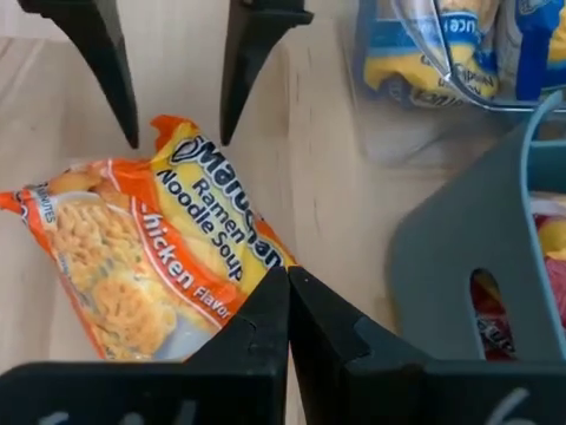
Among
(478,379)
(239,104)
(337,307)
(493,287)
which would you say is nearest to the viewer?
(478,379)

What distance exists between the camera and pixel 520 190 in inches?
5.36

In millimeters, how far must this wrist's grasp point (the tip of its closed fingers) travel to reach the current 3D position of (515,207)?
86

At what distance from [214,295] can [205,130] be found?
0.110 m

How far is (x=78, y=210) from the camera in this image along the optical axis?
16.8 centimetres

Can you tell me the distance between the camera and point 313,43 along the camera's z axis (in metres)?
0.281

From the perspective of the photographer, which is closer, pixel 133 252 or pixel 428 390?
pixel 428 390

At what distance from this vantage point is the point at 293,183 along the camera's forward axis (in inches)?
9.70

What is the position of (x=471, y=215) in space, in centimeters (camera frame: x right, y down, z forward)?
(7.7, 0.1, 16.3)

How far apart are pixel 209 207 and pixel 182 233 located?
0.062 feet

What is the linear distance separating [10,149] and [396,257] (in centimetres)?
23.4

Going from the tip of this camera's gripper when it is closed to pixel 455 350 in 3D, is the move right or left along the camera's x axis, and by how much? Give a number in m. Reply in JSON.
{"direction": "right", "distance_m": 0.074}

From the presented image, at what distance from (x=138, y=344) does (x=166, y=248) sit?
0.146ft

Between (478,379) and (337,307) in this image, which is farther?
(337,307)

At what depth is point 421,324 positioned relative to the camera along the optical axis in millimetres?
202

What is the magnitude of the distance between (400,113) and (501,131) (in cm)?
8.5

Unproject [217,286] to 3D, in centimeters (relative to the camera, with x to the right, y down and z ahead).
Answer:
(-3.2, 3.6, 18.3)

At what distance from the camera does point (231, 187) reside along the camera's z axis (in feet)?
0.636

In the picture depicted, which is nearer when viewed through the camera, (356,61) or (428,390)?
(428,390)

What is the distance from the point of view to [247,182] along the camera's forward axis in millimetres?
238

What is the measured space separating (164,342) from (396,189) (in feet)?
0.586

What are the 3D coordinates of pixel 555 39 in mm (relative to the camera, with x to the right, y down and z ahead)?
(161, -103, 238)

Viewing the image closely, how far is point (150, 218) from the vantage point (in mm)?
178

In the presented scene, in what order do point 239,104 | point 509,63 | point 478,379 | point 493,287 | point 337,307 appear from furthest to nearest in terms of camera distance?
1. point 509,63
2. point 239,104
3. point 493,287
4. point 337,307
5. point 478,379

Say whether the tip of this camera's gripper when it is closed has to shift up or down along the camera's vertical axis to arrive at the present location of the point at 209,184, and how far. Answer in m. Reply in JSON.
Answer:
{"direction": "up", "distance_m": 0.033}

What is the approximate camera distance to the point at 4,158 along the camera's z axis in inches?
7.95

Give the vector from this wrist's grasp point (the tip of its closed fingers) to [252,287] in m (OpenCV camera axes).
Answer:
(-0.018, 0.019, 0.083)
